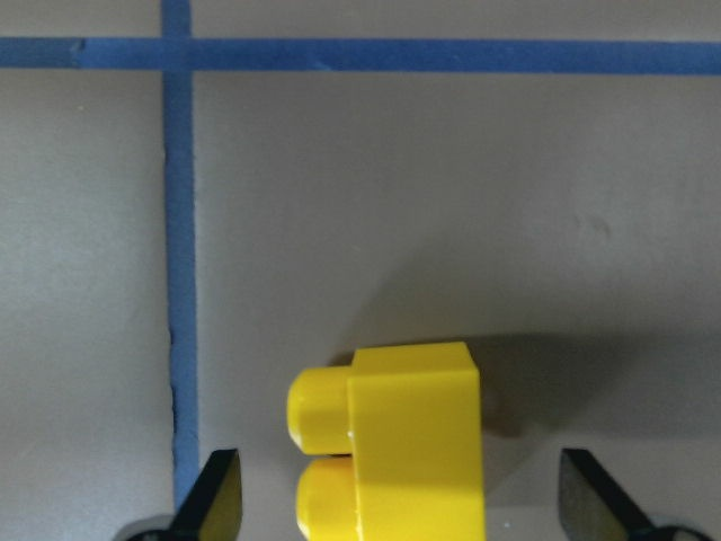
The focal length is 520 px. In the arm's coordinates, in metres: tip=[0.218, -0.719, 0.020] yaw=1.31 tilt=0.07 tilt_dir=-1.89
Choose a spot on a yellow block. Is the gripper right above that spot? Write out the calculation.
Yellow block: pixel (389, 445)
Spot straight below the gripper: (404, 460)
Gap right in the picture ≈ -0.005 m
Gap up in the picture ≈ 0.009 m
Picture right, in the arm's axes = (cos(yaw), sin(yaw)) = (cos(1.31), sin(1.31)) = (0.258, 0.966)
Picture up, in the arm's axes = (-sin(yaw), cos(yaw)) = (-0.966, 0.258)
Move = gap right · picture right + gap up · picture up = -0.005 · (0.258, 0.966) + 0.009 · (-0.966, 0.258) = (-0.010, -0.003) m
Goal = tip + move = (0.218, -0.719) + (-0.010, -0.003) = (0.208, -0.722) m
Distance to move = √((-0.010)² + (-0.003)²) = 0.010 m
Lined up (within 0.02 m)? 0.010 < 0.02, so yes
